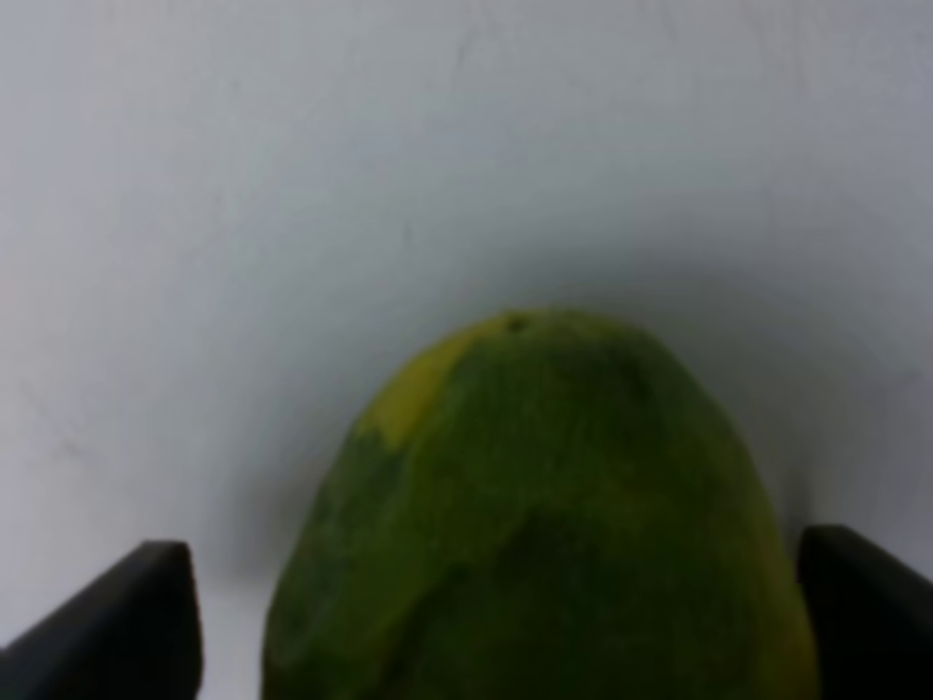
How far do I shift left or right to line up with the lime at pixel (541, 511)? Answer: right: 0.2 centimetres
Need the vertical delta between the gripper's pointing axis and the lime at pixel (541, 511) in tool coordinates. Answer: up: 2.9 centimetres
